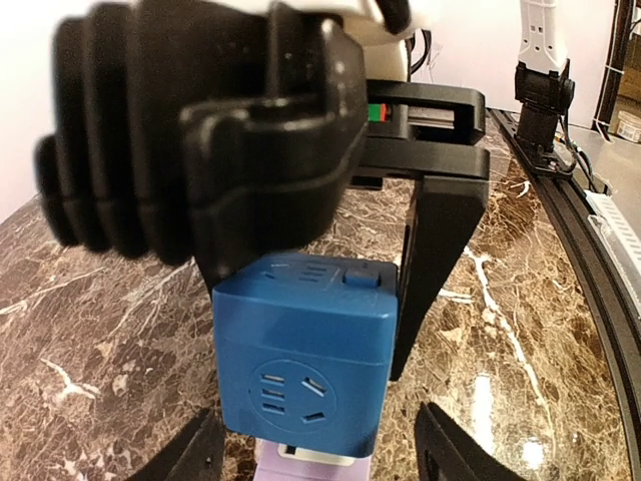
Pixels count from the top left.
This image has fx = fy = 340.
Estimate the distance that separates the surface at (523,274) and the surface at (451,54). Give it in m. About 0.551 m
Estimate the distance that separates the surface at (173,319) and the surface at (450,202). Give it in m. About 0.210 m
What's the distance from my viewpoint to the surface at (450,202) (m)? About 0.090 m
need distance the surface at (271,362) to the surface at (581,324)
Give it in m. About 0.242 m
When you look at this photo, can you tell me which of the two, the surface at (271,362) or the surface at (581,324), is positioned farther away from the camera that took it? The surface at (581,324)
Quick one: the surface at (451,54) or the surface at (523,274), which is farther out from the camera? The surface at (451,54)
